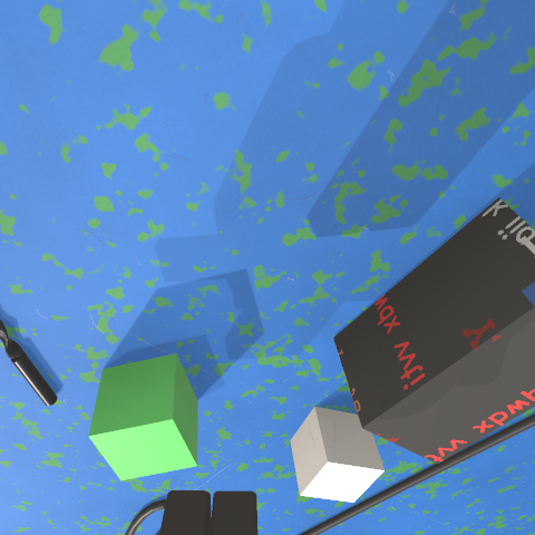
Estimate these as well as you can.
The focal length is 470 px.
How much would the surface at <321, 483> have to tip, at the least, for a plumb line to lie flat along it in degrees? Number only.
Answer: 90
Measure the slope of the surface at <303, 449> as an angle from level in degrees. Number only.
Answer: 90
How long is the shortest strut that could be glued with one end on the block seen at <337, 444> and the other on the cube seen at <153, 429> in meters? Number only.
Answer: 0.050
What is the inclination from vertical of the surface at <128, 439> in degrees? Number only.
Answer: 90
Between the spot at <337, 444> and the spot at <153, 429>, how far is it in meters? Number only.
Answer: 0.079
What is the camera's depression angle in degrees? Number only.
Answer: 53
